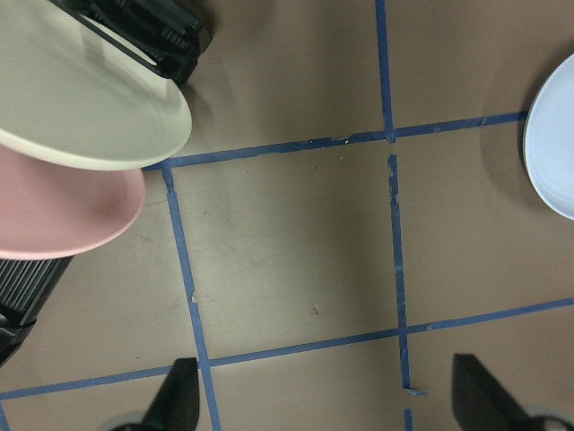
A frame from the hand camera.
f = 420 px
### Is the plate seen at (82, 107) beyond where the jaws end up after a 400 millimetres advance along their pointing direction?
nope

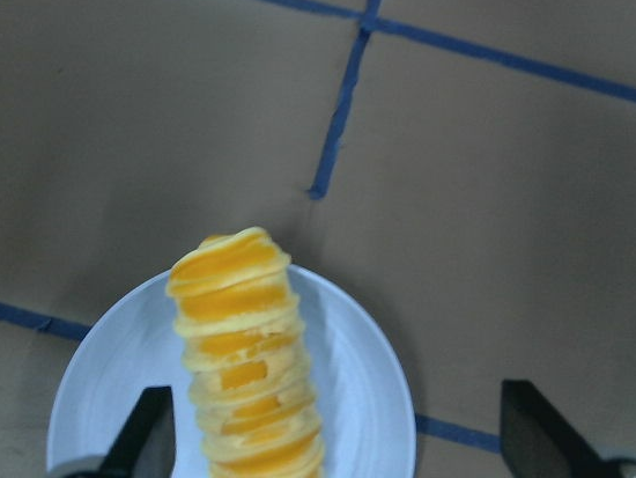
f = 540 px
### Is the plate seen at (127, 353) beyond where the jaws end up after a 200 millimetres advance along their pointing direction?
nope

